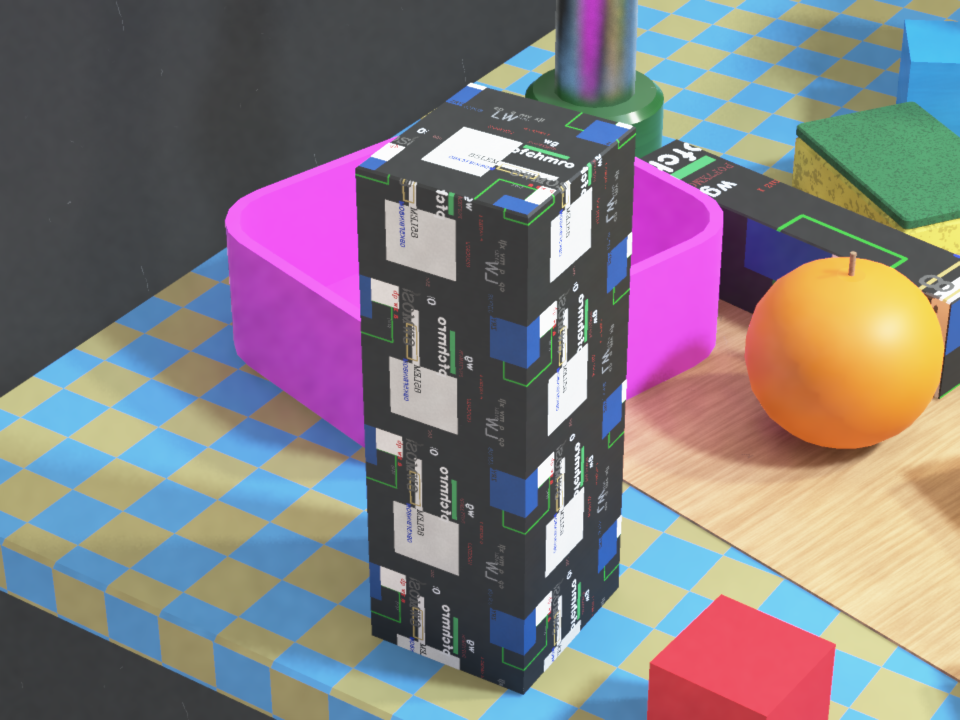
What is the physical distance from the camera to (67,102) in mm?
1207

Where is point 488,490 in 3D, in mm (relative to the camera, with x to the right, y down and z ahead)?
(3, 45, 807)

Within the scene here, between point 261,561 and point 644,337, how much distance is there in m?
0.197

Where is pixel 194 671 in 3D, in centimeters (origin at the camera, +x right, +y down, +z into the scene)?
(-10.9, 11.9, 89.4)

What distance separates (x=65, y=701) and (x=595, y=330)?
2.162ft

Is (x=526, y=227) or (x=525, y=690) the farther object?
(x=525, y=690)

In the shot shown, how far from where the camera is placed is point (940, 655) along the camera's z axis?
865 millimetres

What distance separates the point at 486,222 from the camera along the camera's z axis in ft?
2.461

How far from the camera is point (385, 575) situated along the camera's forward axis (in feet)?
2.809

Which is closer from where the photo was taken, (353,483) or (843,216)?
(353,483)

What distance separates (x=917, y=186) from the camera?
3.588ft

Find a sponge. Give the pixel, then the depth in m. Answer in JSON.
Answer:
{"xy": [886, 169], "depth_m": 1.108}

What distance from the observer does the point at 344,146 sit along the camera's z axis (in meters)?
1.440

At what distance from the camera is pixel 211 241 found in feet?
4.435

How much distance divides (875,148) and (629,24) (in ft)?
0.445

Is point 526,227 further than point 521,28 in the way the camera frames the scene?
No

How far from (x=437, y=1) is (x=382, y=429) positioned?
2.314ft

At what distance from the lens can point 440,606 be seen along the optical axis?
33.40 inches
